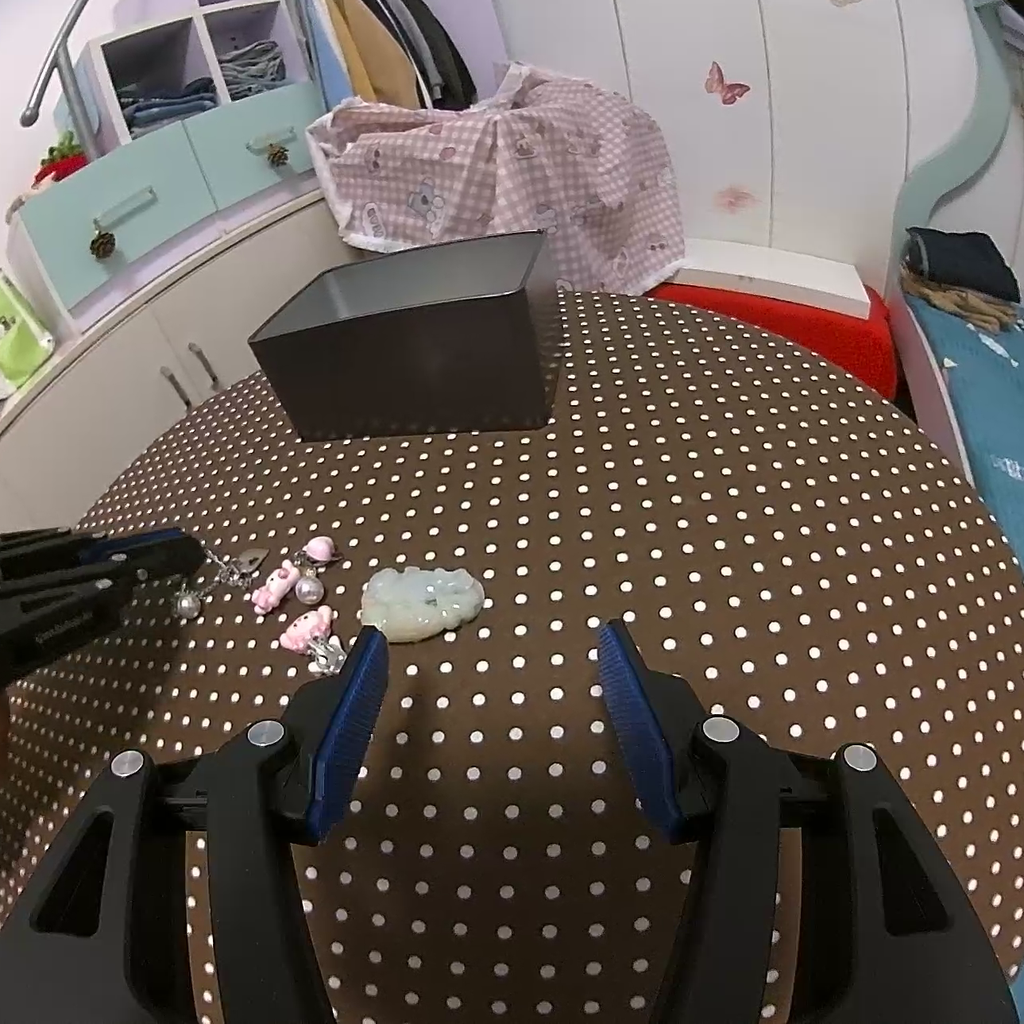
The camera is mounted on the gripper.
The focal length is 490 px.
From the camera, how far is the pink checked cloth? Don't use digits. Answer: sixty-four centimetres
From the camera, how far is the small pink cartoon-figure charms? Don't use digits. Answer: eighteen centimetres
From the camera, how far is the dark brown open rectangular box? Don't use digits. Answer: twenty centimetres
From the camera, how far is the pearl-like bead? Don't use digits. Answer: nineteen centimetres
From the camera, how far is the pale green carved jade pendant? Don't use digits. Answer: sixteen centimetres
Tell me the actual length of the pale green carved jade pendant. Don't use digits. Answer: four centimetres
